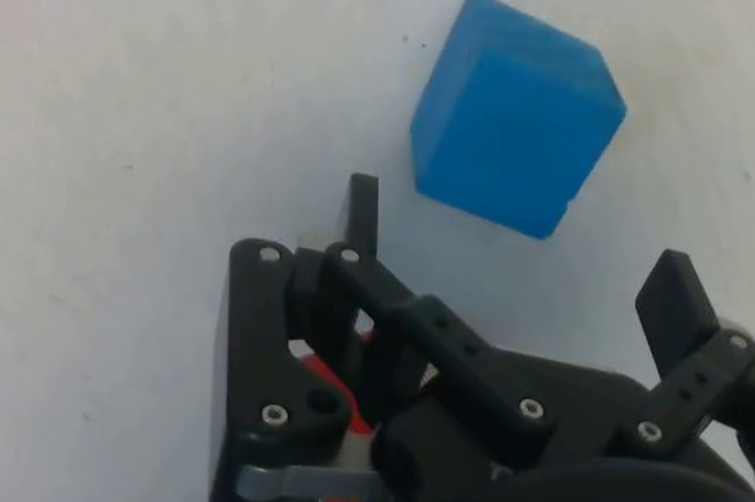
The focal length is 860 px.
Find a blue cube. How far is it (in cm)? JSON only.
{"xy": [515, 120], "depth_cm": 25.3}
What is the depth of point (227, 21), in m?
0.28
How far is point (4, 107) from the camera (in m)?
0.30
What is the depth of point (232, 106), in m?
0.30
